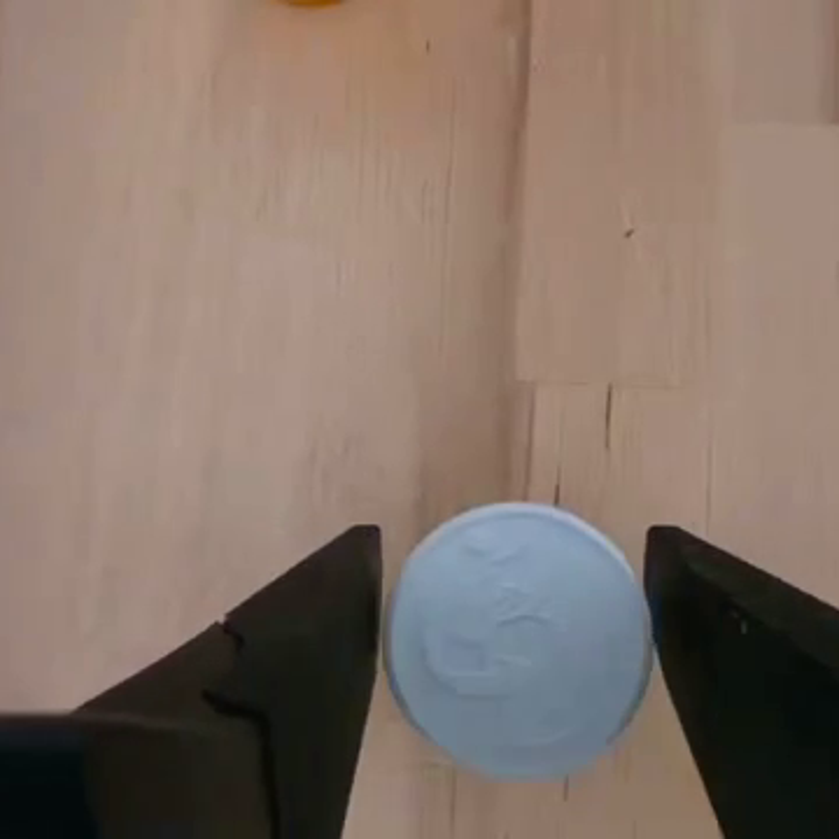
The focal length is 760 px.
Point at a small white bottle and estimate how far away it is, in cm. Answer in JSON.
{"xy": [518, 639], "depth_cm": 8.9}
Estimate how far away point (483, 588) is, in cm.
9.0
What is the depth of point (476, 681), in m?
0.088
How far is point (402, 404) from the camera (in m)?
0.165
